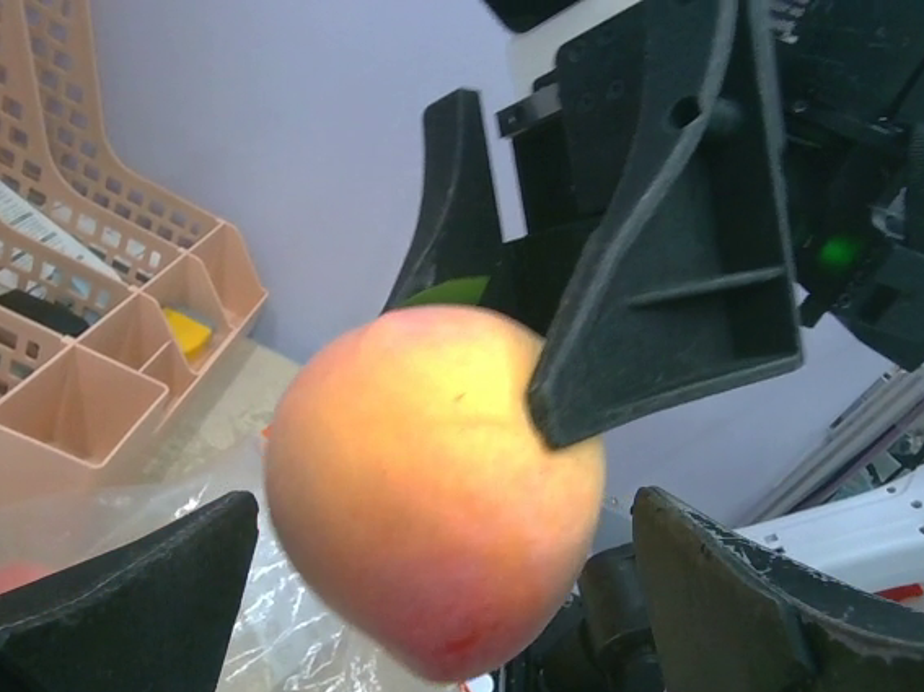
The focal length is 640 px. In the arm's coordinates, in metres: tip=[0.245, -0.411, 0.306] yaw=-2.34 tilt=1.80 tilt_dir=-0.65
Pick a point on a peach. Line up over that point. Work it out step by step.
Peach: pixel (431, 516)
Spot straight below the gripper: (442, 502)
Offset right in the picture: about -0.012 m
Offset up in the picture: about -0.030 m
Picture right, in the arm's axes = (cos(yaw), sin(yaw)) = (cos(-2.34), sin(-2.34)) = (-0.696, -0.718)
Picture up, in the arm's axes = (-sin(yaw), cos(yaw)) = (0.718, -0.696)
Move = offset right * picture right + offset up * picture up = -0.012 * (-0.696, -0.718) + (-0.030) * (0.718, -0.696) = (-0.013, 0.029) m
Goal = tip + move = (0.245, -0.411) + (-0.013, 0.029) = (0.232, -0.382) m
Distance to move = sqrt((-0.013)^2 + 0.029^2) = 0.032 m
Lined up to begin with (within 0.02 m)? 0.032 >= 0.02, so no
